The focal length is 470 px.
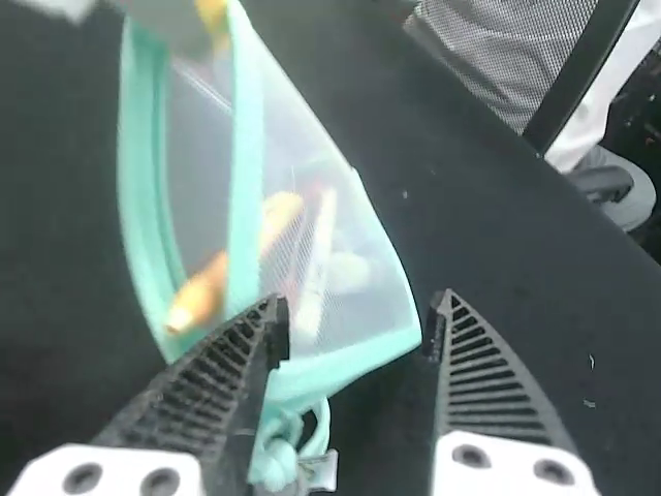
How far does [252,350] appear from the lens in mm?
107

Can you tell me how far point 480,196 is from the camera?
0.409 meters

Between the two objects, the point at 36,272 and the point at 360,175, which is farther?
the point at 360,175

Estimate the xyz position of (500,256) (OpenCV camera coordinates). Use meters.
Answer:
(0.139, 0.013, 0.371)

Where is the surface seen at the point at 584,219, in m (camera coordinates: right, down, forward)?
(0.241, -0.020, 0.439)

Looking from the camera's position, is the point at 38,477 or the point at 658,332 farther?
the point at 658,332

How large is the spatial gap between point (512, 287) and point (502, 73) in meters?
0.323

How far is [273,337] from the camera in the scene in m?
0.118

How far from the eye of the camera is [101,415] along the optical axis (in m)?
0.216

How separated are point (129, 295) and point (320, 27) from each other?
1.184 feet

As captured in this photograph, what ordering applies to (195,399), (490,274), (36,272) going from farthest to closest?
(490,274) → (36,272) → (195,399)

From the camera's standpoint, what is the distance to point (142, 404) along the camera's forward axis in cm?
8.8

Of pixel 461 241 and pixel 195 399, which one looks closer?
pixel 195 399

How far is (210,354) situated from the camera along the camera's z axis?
105 mm

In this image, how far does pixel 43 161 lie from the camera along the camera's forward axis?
285 mm

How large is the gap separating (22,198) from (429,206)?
280mm

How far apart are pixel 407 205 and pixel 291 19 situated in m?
0.248

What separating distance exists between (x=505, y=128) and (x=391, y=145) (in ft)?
0.515

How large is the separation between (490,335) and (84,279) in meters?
0.220

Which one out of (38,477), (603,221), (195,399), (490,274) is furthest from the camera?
(603,221)

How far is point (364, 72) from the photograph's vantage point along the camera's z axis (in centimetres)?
46.7

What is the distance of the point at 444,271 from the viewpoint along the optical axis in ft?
1.124

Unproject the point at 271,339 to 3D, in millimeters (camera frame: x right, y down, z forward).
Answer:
(-13, 25, 117)
